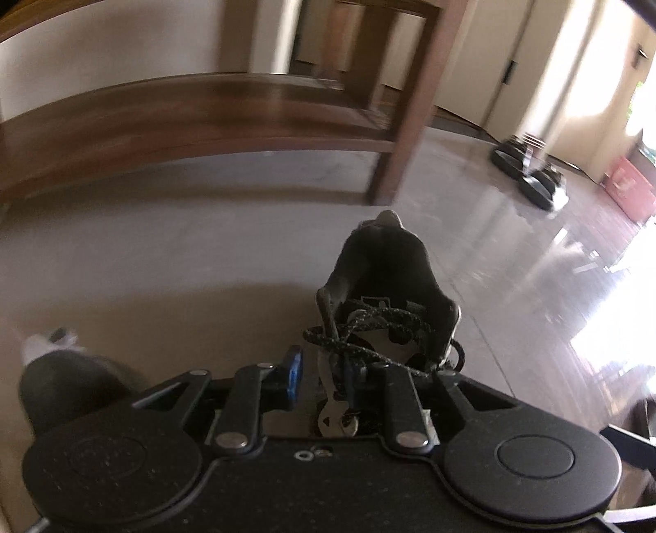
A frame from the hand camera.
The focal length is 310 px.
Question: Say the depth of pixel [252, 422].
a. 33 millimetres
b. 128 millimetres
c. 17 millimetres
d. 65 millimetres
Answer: d. 65 millimetres

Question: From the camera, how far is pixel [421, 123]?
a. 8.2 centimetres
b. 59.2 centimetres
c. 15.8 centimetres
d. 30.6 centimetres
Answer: d. 30.6 centimetres

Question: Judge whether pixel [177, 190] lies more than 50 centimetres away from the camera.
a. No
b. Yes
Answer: a. No

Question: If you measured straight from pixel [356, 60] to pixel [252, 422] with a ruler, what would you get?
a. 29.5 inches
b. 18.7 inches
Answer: b. 18.7 inches

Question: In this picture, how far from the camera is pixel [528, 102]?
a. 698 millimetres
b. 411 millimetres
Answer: a. 698 millimetres

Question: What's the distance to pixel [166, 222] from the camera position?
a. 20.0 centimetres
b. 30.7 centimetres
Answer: b. 30.7 centimetres

